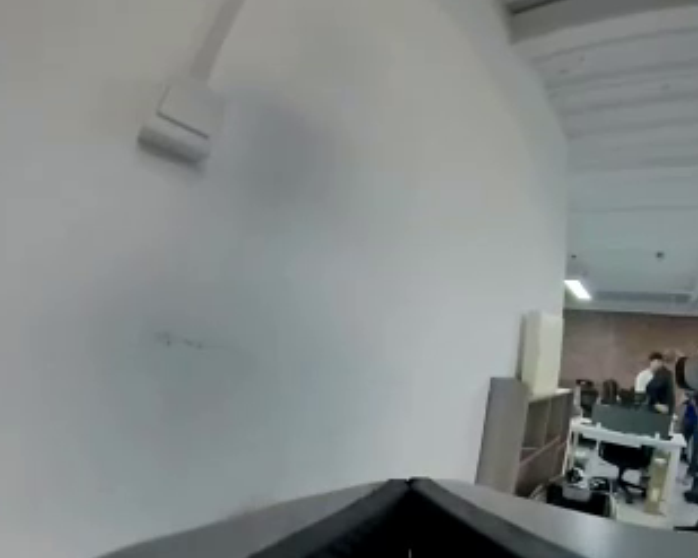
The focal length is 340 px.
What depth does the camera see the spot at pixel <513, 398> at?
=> The depth is 97.9cm.
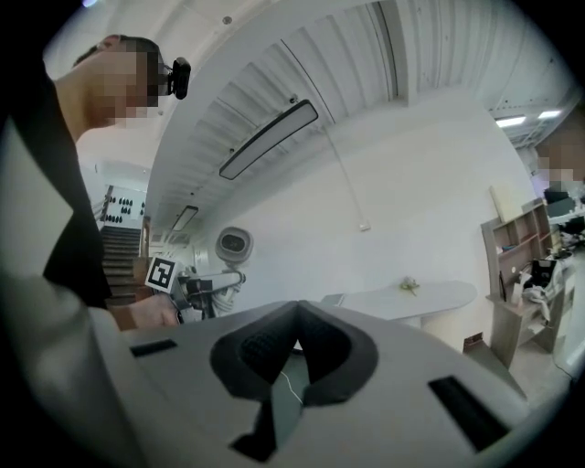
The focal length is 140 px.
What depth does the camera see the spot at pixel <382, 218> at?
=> The depth is 107.9cm.
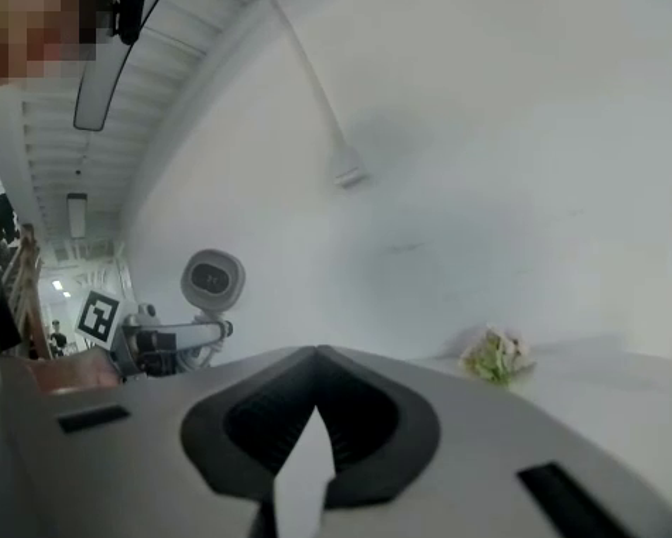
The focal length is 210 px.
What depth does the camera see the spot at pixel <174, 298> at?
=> The depth is 127.9cm.
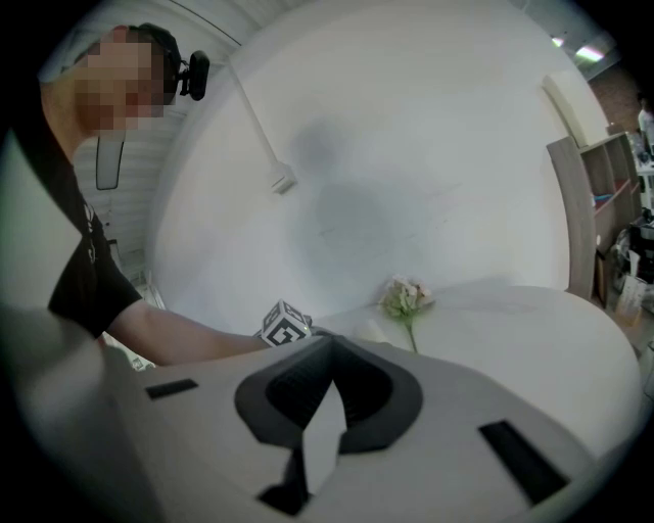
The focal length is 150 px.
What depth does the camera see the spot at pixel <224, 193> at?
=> The depth is 68.3cm.
